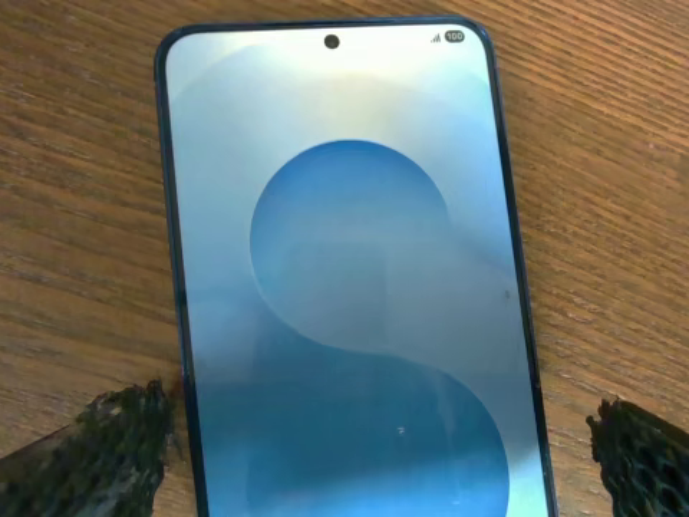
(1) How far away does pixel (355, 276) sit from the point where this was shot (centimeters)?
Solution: 10.4 centimeters, roughly.
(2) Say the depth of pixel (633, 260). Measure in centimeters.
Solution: It's about 11.9 centimeters away.
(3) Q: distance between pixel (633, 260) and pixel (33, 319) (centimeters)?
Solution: ~14.6 centimeters
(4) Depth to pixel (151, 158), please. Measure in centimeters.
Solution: It's roughly 11.2 centimeters from the lens.
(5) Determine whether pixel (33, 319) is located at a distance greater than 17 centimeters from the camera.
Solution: no
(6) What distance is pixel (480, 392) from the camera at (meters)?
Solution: That's 0.104 meters.
